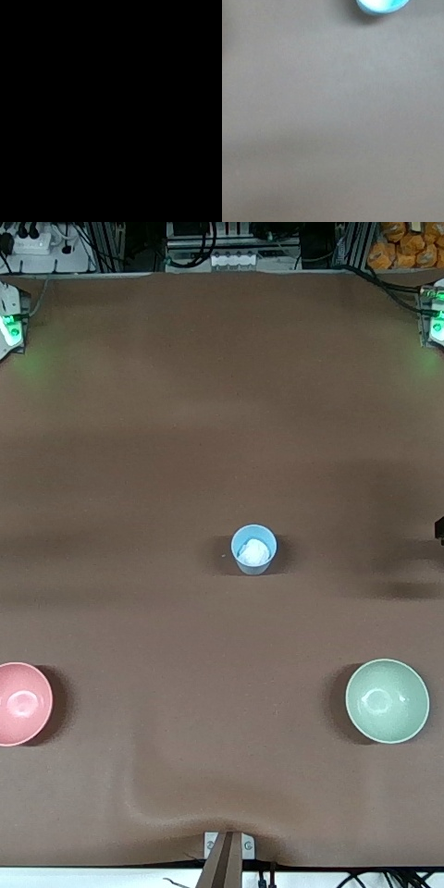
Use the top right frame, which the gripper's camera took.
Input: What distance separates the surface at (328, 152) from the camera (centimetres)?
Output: Approx. 58.6 cm.
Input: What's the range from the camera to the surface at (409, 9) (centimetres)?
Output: Approx. 57.8 cm.
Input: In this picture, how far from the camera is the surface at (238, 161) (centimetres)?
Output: Approx. 58.3 cm.
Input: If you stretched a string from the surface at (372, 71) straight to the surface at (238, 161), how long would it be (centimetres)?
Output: Approx. 23.1 cm.
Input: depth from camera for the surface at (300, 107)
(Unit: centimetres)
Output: Approx. 58.2 cm.
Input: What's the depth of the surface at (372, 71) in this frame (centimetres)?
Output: Approx. 58.2 cm.
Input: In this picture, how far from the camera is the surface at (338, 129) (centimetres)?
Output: Approx. 58.5 cm.
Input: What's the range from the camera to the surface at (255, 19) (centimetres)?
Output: Approx. 57.3 cm.
